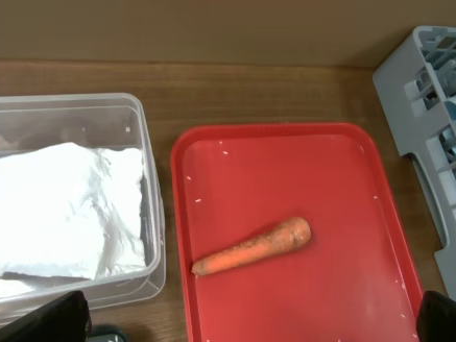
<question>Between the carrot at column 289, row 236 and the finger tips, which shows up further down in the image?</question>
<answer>The finger tips</answer>
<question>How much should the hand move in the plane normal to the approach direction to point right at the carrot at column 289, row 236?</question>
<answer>3.9 centimetres right, 15.2 centimetres down</answer>
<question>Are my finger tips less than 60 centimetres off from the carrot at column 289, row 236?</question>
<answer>Yep</answer>
